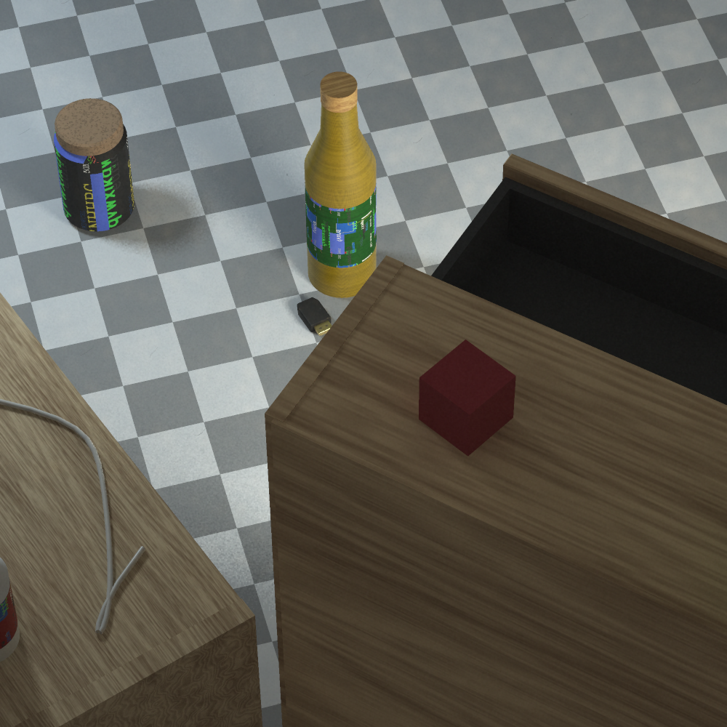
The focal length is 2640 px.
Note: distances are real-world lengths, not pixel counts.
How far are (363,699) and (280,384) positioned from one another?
0.449m

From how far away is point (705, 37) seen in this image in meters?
2.489

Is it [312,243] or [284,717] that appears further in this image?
[312,243]

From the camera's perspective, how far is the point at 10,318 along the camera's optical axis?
2.005 meters

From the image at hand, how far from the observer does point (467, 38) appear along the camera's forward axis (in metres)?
2.489

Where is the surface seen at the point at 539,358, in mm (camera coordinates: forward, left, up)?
(1681, -112, 3)

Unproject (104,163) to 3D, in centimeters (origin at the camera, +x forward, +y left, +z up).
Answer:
(226.8, 22.3, 17.2)

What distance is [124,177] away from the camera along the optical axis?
2.301 m

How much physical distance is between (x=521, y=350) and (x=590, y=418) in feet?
0.225

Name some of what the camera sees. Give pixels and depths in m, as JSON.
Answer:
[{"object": "bottle", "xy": [340, 195], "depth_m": 2.186}, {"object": "cube", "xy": [467, 397], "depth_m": 1.608}]

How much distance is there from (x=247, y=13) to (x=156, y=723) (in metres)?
0.883

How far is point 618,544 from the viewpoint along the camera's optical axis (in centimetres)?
159.0

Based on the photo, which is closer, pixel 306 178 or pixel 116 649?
pixel 116 649

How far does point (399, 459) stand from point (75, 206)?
76.1cm

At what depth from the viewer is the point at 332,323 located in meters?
2.271

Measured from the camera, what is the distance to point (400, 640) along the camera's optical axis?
5.768ft

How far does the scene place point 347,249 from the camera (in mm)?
2241
